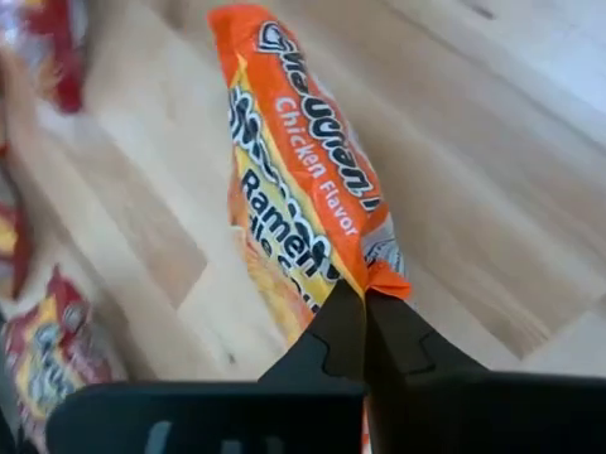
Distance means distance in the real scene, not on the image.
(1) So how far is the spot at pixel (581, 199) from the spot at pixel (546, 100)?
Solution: 3.9 cm
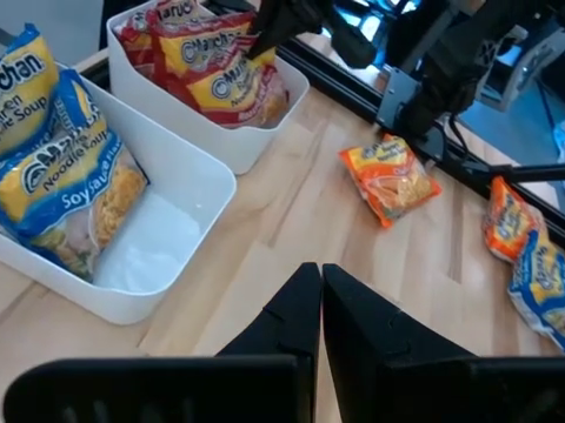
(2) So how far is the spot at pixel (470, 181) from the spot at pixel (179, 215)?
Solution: 49.9 cm
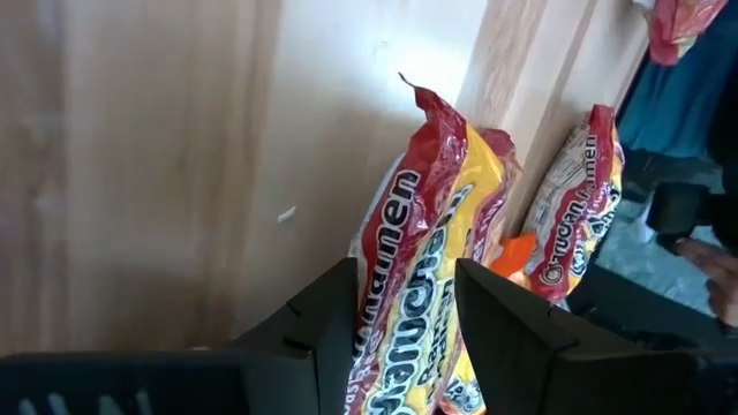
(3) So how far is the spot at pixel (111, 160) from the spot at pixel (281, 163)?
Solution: 4.2 cm
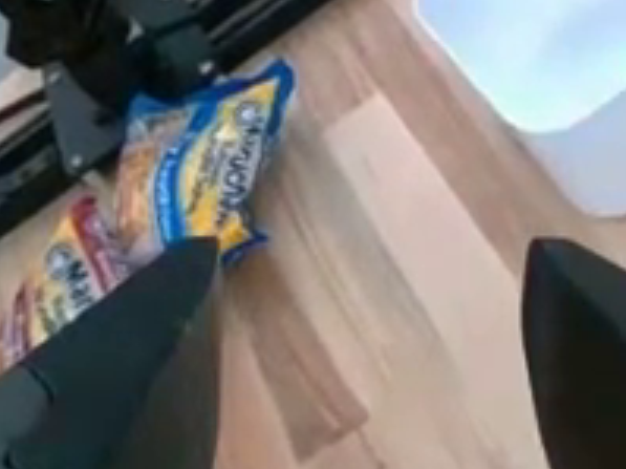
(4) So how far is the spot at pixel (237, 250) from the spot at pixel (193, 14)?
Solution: 21.8 cm
